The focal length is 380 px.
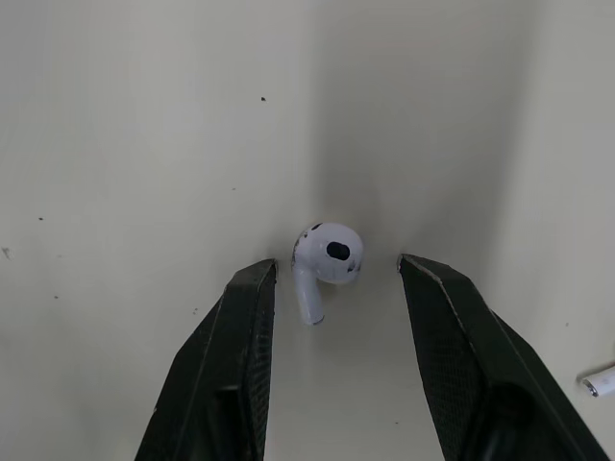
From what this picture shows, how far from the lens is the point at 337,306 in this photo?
4.06 inches

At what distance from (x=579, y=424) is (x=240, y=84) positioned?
89mm

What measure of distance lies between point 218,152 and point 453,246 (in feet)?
0.21

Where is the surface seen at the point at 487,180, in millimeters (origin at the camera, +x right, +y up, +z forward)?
(45, 13, 95)

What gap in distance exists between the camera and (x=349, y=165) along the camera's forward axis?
92mm

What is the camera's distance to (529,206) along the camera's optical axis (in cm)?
9.8

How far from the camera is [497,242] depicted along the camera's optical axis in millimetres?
101

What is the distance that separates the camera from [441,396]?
7.3 centimetres

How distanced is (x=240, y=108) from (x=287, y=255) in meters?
0.04

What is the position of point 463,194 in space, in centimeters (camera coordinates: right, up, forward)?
(4.0, 1.0, 9.6)

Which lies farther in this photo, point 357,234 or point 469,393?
point 357,234

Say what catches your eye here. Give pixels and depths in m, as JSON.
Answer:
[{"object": "earbud", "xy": [331, 252], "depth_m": 0.094}]

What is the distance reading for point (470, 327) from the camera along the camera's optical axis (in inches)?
2.55

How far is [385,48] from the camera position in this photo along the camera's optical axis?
83 millimetres

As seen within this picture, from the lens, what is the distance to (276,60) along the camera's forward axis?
0.08m

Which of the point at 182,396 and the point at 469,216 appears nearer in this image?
the point at 182,396

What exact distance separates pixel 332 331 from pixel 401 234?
0.03 m
